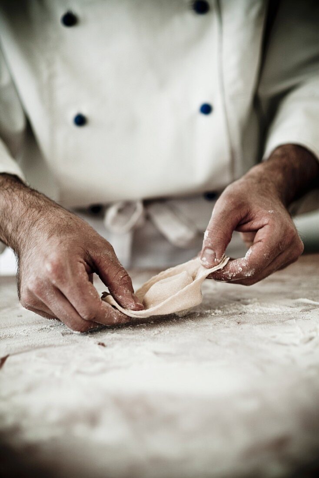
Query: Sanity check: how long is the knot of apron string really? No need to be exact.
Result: 5 in.
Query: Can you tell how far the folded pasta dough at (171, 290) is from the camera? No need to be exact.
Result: Roughly 15 in.
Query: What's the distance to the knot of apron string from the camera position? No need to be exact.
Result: Maybe 24 in.
